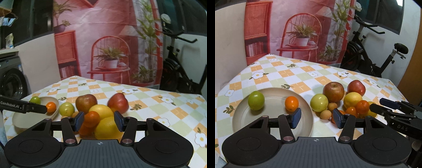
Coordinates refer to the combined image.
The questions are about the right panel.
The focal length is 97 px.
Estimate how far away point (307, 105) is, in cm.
23.6
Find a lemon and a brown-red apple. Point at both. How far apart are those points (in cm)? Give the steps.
Lemon: pixel (352, 100), depth: about 25.2 cm
Brown-red apple: pixel (333, 90), depth: about 26.2 cm
Gap in the image plane: about 6.0 cm
Depth gap = 26.2 - 25.2 = 1.0 cm
Straight-line distance = sqrt(gap in the image plane^2 + depth gap^2) = sqrt(6.0^2 + 1.0^2) = 6.1 cm
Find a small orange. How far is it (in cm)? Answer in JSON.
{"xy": [291, 103], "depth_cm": 22.1}
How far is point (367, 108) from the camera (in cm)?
21.7
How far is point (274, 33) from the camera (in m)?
0.645
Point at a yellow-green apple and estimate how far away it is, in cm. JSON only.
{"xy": [319, 103], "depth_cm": 23.6}
